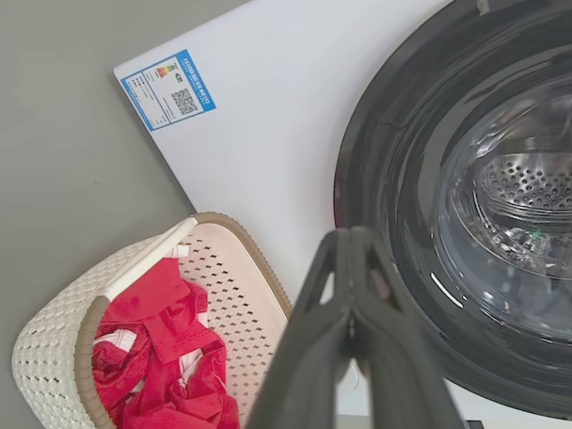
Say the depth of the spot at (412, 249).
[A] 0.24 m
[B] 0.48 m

B

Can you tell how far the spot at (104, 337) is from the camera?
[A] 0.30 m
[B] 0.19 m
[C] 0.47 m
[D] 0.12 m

C

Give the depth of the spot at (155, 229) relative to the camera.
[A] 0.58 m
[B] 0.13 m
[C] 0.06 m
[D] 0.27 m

A

